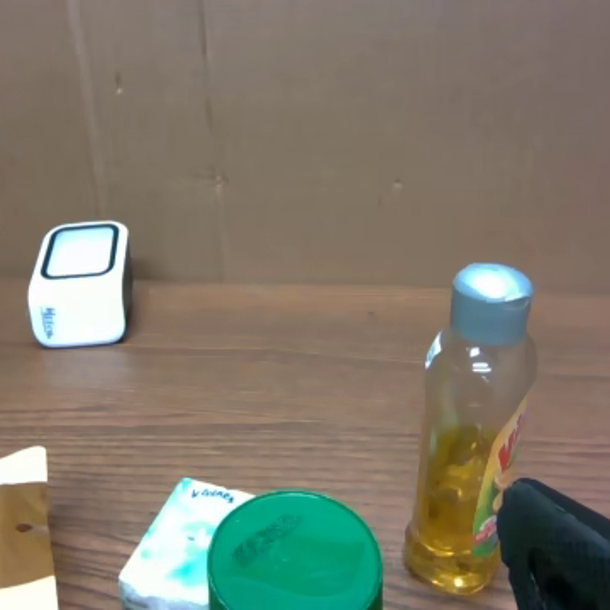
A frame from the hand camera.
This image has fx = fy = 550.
How wide is the scanner at x=80, y=283 where the fingers would close on it?
[A] 2.2 inches [B] 6.4 inches [C] 3.8 inches
C
I'd like to know which is nearer the camera: the jar lid at x=293, y=551 or the scanner at x=80, y=283.
[A] the scanner [B] the jar lid
B
Distance, the scanner at x=80, y=283 to the jar lid at x=293, y=551?
[A] 21.4 inches [B] 14.6 inches
B
